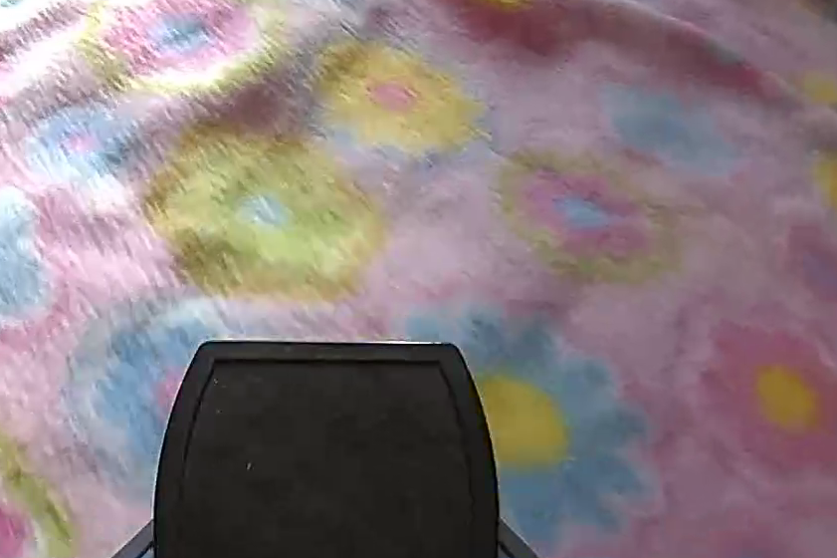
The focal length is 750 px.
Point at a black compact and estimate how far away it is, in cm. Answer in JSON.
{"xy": [326, 500], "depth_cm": 12.0}
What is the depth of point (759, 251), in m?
0.20
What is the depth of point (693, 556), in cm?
15.6
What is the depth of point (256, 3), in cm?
23.5
